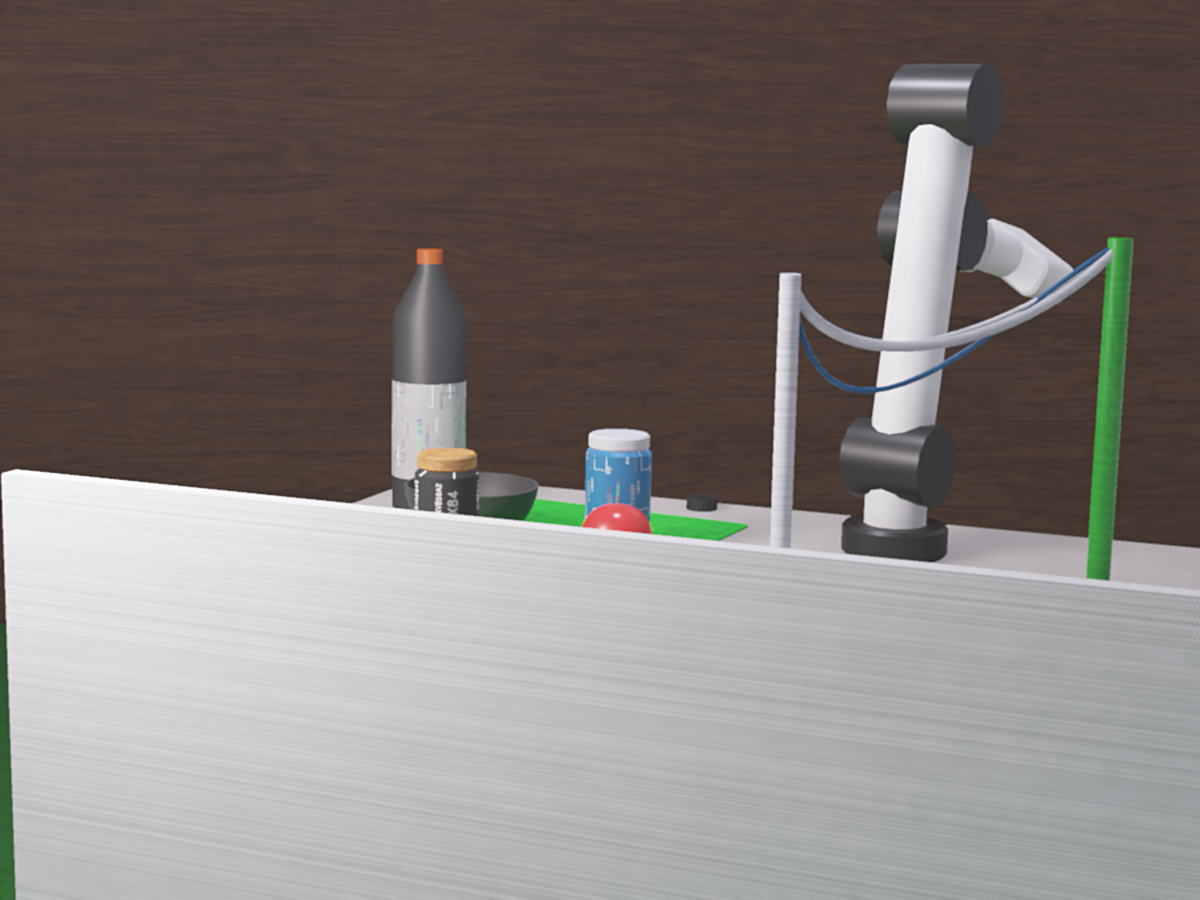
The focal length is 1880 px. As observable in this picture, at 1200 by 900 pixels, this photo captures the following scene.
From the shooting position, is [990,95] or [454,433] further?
[454,433]

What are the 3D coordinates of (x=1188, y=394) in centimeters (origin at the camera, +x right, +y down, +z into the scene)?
(154.9, -14.6, 494.2)

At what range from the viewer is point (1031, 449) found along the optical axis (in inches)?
192.92

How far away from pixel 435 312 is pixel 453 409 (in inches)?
4.66

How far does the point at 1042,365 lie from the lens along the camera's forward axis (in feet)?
15.963

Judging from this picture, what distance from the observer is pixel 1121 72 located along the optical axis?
4765 millimetres

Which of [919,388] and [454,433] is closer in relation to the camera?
[919,388]

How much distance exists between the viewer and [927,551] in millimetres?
2030

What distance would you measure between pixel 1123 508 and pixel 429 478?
3.515 metres

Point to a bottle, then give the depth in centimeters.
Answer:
[426,371], 221.5 centimeters

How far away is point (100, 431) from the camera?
452.2 centimetres

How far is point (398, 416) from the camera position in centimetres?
224.1

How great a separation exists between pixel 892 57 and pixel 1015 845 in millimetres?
3527

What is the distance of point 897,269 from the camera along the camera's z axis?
2.044 m

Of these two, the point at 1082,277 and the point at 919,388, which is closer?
the point at 1082,277

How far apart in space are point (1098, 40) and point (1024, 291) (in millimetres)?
2750

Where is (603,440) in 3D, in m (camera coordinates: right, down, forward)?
(0.004, -0.010, 2.015)

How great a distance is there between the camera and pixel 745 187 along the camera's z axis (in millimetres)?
4665
